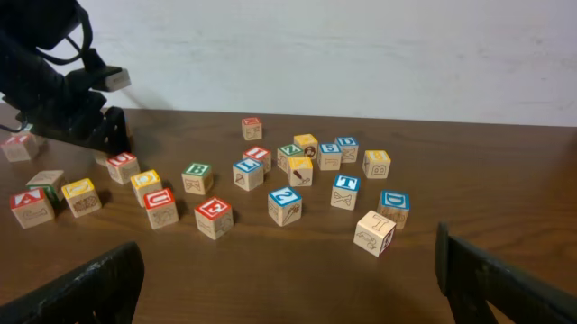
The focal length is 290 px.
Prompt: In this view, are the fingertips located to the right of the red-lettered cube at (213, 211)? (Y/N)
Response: Y

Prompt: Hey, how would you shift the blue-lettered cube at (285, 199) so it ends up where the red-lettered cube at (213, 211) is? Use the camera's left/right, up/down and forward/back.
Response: 0.077 m left, 0.011 m down, 0.019 m back

